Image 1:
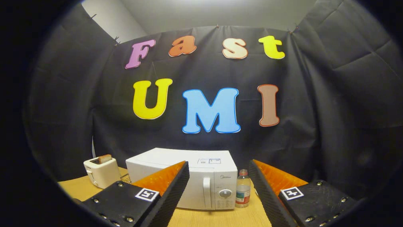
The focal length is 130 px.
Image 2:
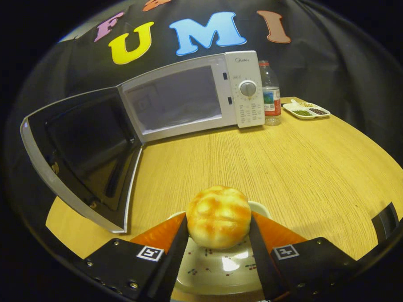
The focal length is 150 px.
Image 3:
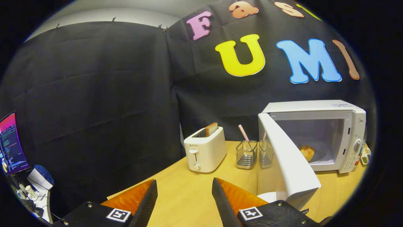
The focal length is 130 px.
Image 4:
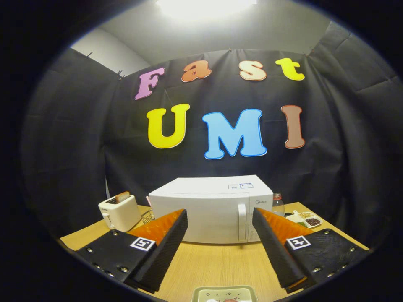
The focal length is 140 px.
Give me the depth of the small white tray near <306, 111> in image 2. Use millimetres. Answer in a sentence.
Seen from the camera, the small white tray near <306, 111> in image 2 lies at a depth of 387 mm.
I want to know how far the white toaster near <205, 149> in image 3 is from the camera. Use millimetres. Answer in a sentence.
The distance from the camera to the white toaster near <205, 149> in image 3 is 439 mm.
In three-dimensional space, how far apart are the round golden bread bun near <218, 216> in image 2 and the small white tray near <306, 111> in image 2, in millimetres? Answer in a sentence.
The vector from the round golden bread bun near <218, 216> in image 2 to the small white tray near <306, 111> in image 2 has a length of 493 mm.
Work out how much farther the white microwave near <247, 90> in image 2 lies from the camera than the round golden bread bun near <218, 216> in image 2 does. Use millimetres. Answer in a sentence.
The depth of the white microwave near <247, 90> in image 2 exceeds that of the round golden bread bun near <218, 216> in image 2 by 189 mm.
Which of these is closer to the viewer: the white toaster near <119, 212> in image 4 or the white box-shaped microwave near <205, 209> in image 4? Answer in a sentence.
Comparing the white toaster near <119, 212> in image 4 and the white box-shaped microwave near <205, 209> in image 4, the smaller distance from the camera belongs to the white box-shaped microwave.
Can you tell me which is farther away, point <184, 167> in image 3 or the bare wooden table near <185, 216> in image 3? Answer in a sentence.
Between the bare wooden table near <185, 216> in image 3 and point <184, 167> in image 3, the one that lies farther from the camera is point <184, 167> in image 3.
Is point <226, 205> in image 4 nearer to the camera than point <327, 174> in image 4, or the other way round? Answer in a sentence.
When point <327, 174> in image 4 and point <226, 205> in image 4 are compared by distance to the camera, the closer is point <226, 205> in image 4.
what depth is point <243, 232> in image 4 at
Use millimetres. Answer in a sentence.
Seen from the camera, point <243, 232> in image 4 lies at a depth of 334 mm.
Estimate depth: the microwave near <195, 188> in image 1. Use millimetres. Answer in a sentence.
The estimated depth of the microwave near <195, 188> in image 1 from the camera is 340 mm.
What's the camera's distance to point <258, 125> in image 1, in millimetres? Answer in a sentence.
Relative to the camera, point <258, 125> in image 1 sits at a depth of 702 mm.
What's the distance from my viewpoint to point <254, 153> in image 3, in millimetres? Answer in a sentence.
The camera is separated from point <254, 153> in image 3 by 466 mm.
